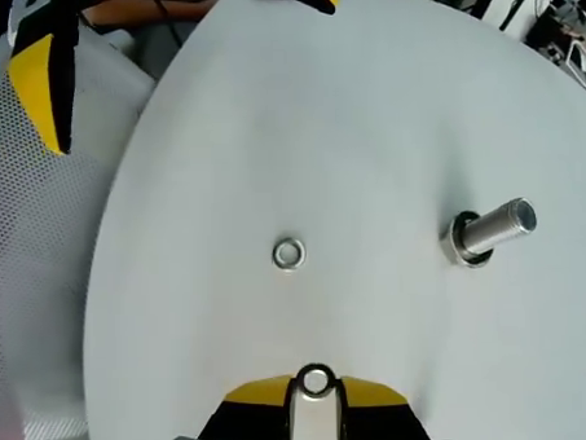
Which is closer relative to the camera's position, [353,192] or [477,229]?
[477,229]

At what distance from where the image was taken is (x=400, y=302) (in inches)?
5.88

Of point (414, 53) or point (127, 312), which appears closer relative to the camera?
point (127, 312)

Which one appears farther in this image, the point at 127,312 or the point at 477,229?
the point at 127,312

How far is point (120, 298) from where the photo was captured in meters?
0.154

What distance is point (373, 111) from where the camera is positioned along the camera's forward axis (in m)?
0.193

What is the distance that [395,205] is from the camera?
16.9cm

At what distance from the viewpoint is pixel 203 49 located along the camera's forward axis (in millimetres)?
226

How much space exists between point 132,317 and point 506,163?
12.24 inches

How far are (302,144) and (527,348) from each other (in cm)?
22.8

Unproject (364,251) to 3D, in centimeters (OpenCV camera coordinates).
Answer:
(4.2, 1.8, 15.9)

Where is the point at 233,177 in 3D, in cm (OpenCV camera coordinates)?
(-3.9, -2.8, 17.7)

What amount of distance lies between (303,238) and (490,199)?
0.147m

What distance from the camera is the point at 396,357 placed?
139mm

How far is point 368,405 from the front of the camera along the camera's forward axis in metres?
0.071

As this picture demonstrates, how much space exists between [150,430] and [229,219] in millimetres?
155

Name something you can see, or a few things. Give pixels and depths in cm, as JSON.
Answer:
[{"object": "bolt", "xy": [488, 231], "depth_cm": 11.7}, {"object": "small washer", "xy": [317, 381], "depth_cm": 11.4}]

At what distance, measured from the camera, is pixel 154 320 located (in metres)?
0.149
